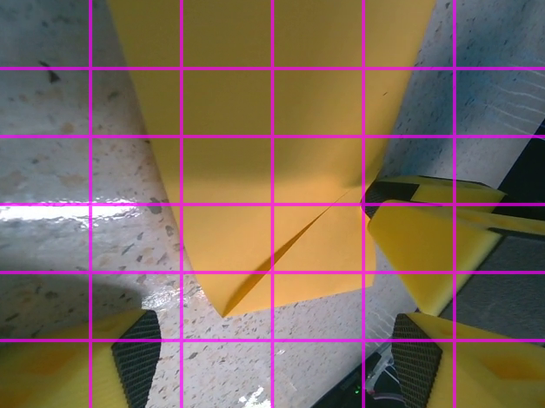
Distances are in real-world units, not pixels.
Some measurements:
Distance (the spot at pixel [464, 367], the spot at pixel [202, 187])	6.6 cm
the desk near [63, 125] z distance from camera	5.5 cm
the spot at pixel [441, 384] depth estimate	6.8 cm
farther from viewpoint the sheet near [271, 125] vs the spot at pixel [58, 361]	the sheet near [271, 125]
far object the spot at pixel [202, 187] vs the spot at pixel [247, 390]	the spot at pixel [247, 390]
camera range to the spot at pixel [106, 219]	7.0 cm
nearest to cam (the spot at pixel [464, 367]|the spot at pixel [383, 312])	the spot at pixel [464, 367]
